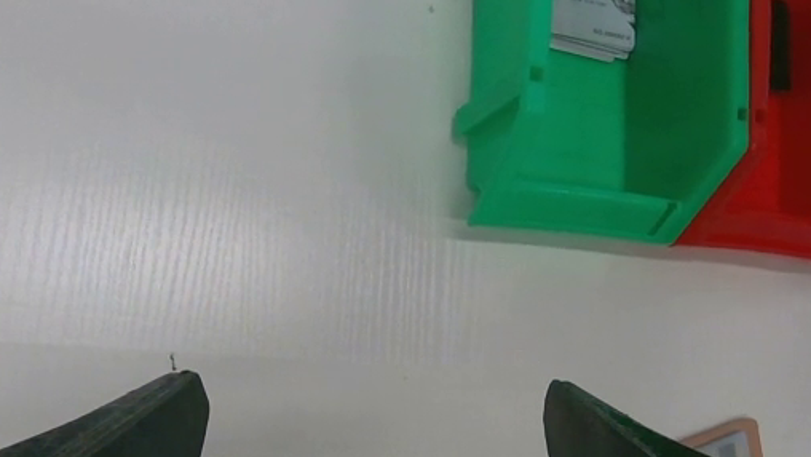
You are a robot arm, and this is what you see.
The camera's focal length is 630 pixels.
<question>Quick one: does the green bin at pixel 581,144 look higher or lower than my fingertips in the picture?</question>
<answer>higher</answer>
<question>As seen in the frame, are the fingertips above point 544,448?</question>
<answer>yes</answer>
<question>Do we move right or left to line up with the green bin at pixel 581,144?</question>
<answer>right</answer>
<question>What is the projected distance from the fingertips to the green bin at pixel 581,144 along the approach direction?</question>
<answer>8.7 inches</answer>
